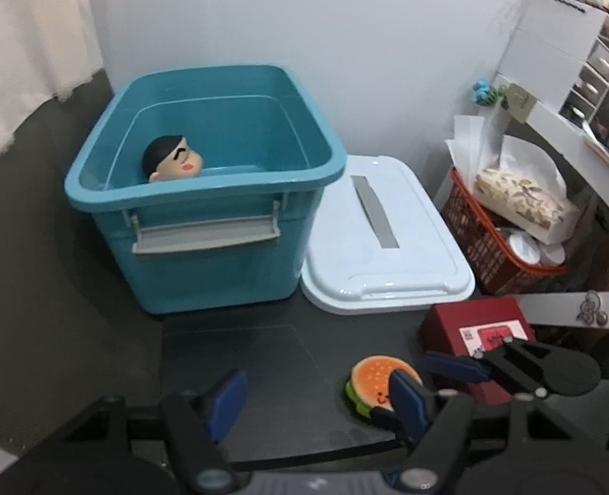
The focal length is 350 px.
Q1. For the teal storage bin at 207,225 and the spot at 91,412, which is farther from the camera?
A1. teal storage bin at 207,225

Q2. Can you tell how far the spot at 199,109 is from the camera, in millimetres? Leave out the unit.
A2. 405

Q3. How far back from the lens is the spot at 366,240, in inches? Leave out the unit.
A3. 14.8

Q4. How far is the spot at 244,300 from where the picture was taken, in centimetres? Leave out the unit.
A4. 31.2

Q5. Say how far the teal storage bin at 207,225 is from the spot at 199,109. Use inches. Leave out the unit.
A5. 10.2

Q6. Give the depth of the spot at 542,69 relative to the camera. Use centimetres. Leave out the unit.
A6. 36.6

